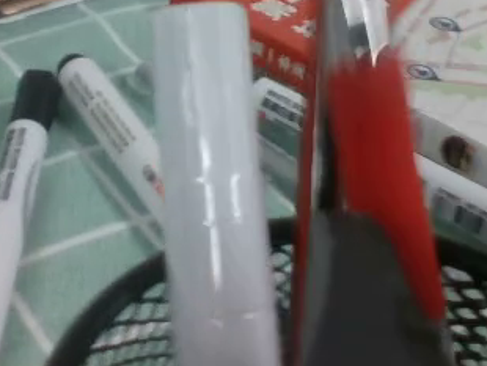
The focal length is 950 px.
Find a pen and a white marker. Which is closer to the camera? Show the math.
Pen: pixel (96, 99), depth ≈ 33.9 cm
White marker: pixel (222, 296), depth ≈ 12.5 cm
Compare the depths: 12.5 < 33.9
Closer: white marker
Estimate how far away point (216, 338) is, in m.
0.124
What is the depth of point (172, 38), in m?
0.131
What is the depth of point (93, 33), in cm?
40.7
